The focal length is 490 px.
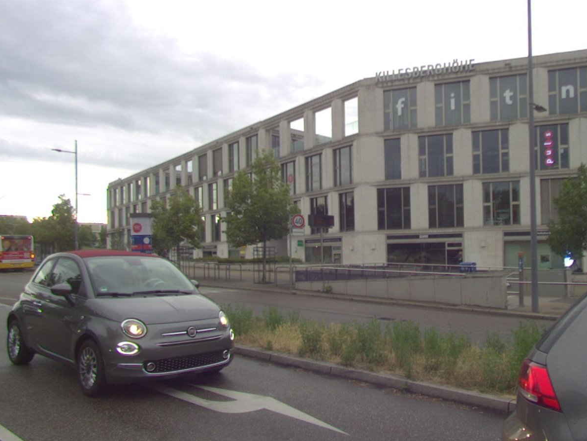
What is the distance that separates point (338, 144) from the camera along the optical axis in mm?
43079

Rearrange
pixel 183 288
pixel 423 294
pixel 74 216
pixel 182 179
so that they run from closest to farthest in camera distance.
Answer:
1. pixel 183 288
2. pixel 423 294
3. pixel 74 216
4. pixel 182 179

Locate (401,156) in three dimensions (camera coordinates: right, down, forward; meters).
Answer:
(8.75, -5.09, 39.39)

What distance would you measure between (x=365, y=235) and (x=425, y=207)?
5396mm

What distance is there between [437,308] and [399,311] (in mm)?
1347

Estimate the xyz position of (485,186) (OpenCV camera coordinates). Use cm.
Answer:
(1528, -268, 3780)

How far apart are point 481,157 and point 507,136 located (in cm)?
240

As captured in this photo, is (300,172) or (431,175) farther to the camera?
(300,172)

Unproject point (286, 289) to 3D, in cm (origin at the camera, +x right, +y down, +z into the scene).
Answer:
(-25, 296, 2159)

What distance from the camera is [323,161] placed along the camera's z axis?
147 ft

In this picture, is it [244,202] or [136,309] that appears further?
[244,202]

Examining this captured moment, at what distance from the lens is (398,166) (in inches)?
1693

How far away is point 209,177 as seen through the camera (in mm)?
64141

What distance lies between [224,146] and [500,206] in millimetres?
33375

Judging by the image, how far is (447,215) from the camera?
1493 inches

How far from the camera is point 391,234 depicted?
39.2m

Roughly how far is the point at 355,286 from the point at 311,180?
28976mm

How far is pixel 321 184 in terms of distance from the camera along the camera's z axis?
45.9 meters

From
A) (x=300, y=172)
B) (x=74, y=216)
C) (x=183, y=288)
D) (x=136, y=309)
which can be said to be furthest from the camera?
(x=300, y=172)

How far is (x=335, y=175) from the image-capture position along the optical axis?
44048mm

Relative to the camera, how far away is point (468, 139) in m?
37.3

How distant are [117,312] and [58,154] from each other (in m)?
40.1

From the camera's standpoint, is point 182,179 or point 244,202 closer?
point 244,202
